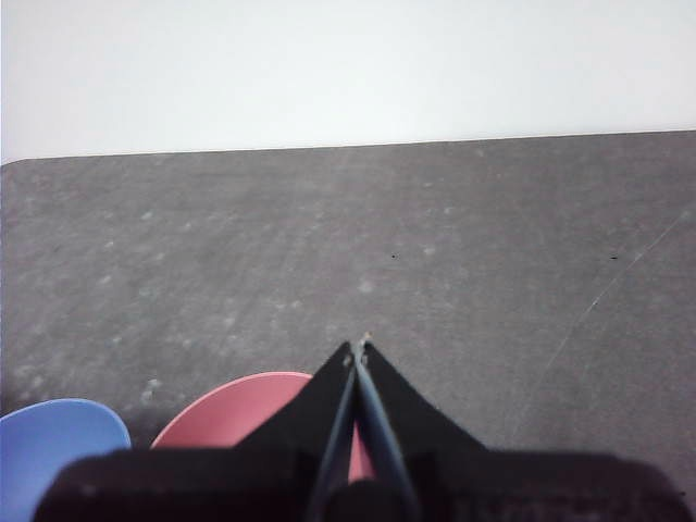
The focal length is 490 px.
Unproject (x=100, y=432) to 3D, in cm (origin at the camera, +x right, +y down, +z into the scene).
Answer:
(-18.2, 12.3, 35.1)

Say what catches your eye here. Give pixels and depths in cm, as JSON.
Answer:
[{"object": "red bowl", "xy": [244, 410], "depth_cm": 35.1}, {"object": "blue bowl", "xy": [53, 451], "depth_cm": 36.0}]

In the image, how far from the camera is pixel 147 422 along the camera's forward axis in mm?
418

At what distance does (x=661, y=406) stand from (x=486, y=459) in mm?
385

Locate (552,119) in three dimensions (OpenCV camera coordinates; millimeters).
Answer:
(289, -207, 725)

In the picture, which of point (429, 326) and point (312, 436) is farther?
point (429, 326)

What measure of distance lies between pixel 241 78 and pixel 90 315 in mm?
429

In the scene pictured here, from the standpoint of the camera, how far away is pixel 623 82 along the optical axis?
2.220 ft

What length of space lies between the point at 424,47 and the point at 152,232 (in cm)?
45.6

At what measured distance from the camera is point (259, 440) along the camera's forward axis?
81 millimetres

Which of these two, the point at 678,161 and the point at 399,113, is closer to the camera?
the point at 678,161

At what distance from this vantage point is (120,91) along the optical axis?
81.8cm

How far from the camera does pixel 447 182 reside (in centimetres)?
67.2

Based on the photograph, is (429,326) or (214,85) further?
(214,85)

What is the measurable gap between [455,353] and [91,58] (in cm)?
74.3

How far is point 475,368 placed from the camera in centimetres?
41.8

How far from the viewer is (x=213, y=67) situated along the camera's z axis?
766 millimetres

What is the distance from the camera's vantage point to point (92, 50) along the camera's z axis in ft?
2.561
